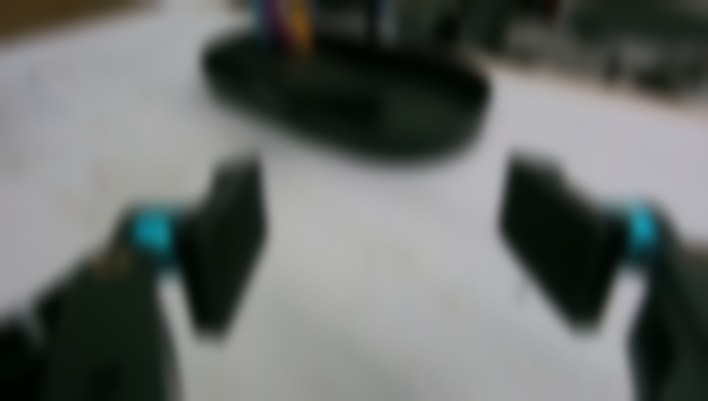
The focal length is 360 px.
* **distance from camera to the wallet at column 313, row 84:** 27.5 centimeters
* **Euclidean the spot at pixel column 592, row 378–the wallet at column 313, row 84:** 24.4 centimeters
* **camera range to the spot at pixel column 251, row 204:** 10.2 centimeters
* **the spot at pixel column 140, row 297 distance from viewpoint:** 6.0 centimeters
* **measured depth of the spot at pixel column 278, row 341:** 17.3 centimeters
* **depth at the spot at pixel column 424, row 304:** 18.6 centimeters
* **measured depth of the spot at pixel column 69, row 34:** 51.8 centimeters
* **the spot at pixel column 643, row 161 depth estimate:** 26.9 centimeters
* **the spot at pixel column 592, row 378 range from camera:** 15.7 centimeters
